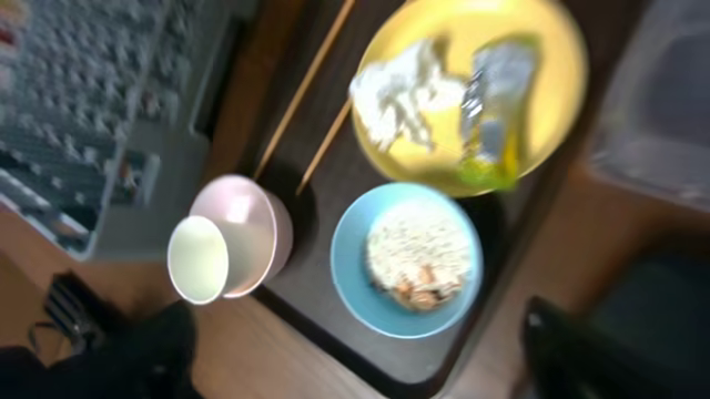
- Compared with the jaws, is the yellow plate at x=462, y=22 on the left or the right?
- Right, as far as I can tell.
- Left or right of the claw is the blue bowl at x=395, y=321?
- right
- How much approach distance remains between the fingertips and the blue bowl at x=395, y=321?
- 160 mm from the fingertips.
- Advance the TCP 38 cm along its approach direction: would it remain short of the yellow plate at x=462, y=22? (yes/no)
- no
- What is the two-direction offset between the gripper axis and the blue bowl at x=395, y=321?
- The in-plane displacement from the gripper axis to the blue bowl at x=395, y=321 amounts to 36 mm right and 149 mm down.
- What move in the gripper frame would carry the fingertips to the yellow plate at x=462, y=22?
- Go 95 mm right, 81 mm up and 278 mm forward.
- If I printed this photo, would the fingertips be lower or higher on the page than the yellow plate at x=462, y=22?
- In the photo, the fingertips appear lower than the yellow plate at x=462, y=22.
